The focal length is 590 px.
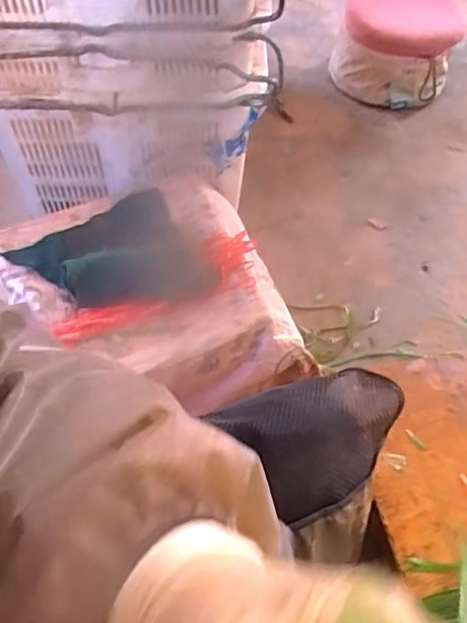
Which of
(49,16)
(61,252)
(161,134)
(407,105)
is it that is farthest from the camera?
(407,105)

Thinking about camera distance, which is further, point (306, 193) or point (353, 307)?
point (306, 193)

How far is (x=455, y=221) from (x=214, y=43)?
2.276ft

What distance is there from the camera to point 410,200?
131.4 cm

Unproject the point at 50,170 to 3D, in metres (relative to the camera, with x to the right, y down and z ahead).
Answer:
(-0.325, -0.251, 1.040)

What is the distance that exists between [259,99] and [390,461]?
59.6 cm

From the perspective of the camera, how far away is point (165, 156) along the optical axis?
40.90 inches

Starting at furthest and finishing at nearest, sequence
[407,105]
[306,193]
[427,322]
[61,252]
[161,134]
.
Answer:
[407,105] > [306,193] > [427,322] > [161,134] > [61,252]

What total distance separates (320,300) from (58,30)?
64.9cm

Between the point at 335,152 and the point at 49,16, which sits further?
the point at 335,152

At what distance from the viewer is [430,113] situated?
1543 mm

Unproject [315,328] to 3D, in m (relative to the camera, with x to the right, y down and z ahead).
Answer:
(0.153, 0.032, 1.097)

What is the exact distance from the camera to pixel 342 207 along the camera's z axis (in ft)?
4.433

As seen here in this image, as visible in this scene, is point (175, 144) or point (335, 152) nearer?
point (175, 144)

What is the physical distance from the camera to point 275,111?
1476 mm

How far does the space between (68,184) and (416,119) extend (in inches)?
38.00

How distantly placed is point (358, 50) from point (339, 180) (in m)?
0.388

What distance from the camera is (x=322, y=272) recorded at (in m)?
1.188

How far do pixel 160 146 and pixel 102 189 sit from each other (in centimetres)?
15.4

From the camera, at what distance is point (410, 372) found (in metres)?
0.668

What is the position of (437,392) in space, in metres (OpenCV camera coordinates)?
(0.229, 0.091, 0.659)

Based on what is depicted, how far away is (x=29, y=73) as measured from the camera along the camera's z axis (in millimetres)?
844

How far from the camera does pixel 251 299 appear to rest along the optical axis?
2.891ft
